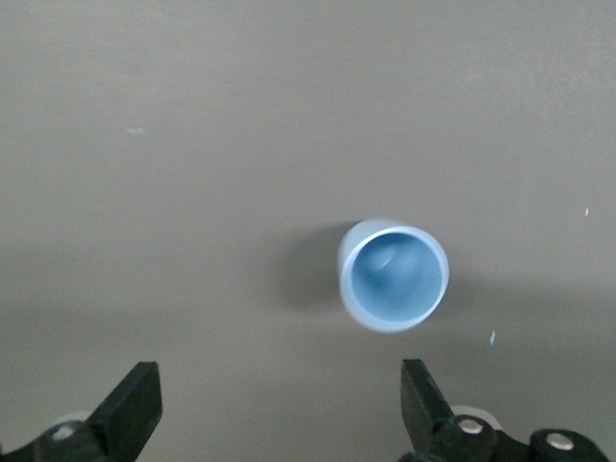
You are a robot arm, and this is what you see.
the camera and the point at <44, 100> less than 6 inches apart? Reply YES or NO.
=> NO
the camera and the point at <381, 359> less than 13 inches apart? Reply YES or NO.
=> NO
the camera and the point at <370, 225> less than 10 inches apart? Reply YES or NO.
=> NO
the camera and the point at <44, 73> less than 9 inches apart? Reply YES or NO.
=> NO
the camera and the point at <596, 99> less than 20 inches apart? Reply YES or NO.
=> YES
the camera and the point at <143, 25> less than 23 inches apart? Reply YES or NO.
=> YES
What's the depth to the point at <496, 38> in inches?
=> 15.0 inches
